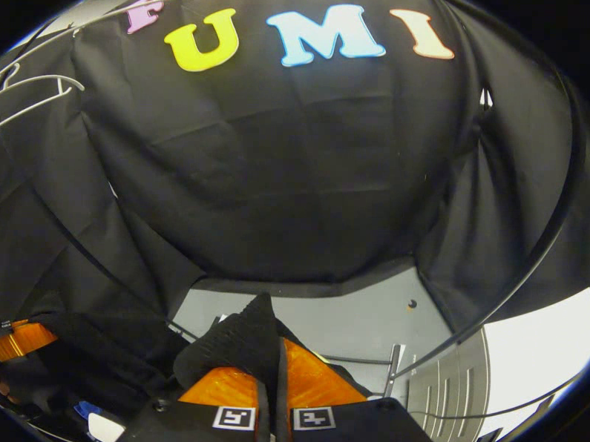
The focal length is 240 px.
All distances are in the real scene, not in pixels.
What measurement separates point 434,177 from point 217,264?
41.66 inches

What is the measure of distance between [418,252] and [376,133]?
29.30 inches

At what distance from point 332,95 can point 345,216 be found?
20.03 inches

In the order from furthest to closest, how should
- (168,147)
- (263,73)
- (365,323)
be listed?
(365,323), (168,147), (263,73)

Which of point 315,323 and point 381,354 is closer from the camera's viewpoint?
point 381,354

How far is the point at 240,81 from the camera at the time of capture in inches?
26.22

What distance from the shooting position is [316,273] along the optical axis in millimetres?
1097

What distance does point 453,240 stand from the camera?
0.90 m

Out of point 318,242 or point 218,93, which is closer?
point 218,93

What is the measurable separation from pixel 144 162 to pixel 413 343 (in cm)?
146.9

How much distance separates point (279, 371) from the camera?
8.8 cm

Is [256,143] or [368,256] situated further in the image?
[368,256]

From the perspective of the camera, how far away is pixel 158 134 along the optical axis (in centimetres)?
75.6

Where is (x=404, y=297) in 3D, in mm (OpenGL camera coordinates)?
(556, -416, -1035)

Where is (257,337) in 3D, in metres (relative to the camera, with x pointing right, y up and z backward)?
(-0.018, -0.065, -0.104)

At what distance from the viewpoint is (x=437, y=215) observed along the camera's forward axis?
981 mm

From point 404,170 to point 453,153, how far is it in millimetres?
243

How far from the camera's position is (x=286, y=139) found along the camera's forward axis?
76.6 centimetres

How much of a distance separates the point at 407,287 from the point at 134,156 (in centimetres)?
144.0

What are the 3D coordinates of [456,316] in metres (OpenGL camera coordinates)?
(0.771, -0.471, -0.833)

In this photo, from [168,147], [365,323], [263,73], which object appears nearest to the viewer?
[263,73]

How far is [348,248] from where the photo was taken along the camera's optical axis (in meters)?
1.00

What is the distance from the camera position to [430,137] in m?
0.69
